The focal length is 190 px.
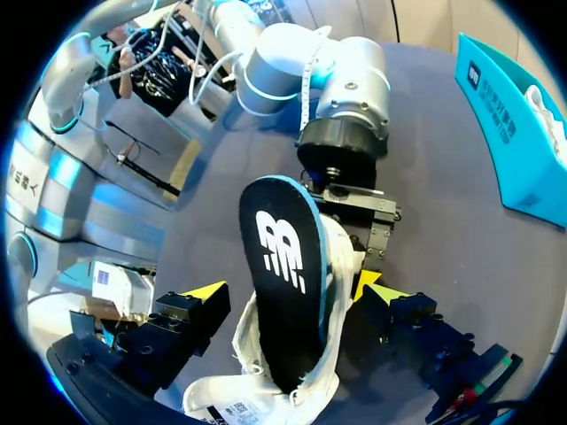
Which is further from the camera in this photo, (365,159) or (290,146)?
(290,146)

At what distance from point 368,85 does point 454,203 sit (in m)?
0.189

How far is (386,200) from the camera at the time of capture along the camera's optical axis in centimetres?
16.6

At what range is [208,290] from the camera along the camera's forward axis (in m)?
0.094

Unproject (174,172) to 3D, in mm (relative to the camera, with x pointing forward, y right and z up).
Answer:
(1908, -1501, 564)

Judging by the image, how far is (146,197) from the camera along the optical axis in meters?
0.564

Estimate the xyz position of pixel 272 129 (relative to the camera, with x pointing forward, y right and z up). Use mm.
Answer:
(341, -48, 176)

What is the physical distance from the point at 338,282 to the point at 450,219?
0.596 ft

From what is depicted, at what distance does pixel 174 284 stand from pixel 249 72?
40.8 cm

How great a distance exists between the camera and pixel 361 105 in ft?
0.554

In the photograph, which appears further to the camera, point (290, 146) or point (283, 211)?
point (290, 146)

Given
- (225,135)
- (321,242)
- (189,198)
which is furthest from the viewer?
(225,135)

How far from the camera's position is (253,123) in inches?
14.63

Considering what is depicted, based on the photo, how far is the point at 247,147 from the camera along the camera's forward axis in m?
0.348

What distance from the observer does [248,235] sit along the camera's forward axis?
126 mm

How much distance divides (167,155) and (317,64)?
234.3 cm

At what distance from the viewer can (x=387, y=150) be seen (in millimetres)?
243
